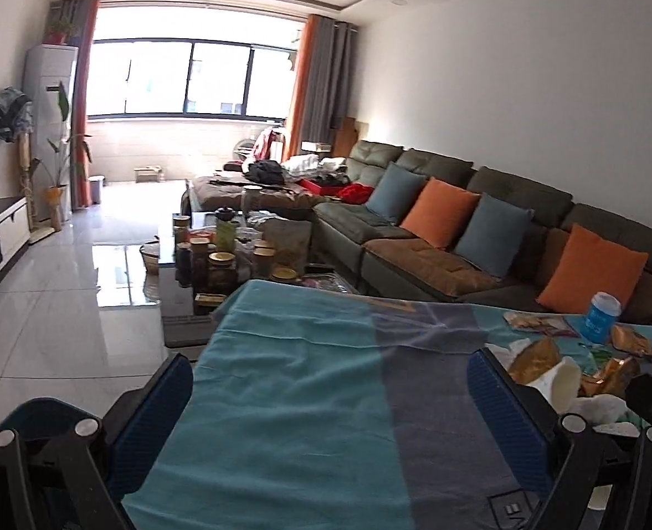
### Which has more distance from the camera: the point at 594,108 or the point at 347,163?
the point at 347,163

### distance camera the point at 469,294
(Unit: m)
1.4 m

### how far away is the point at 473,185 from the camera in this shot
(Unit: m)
2.0 m

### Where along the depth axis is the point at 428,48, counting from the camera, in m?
2.5 m

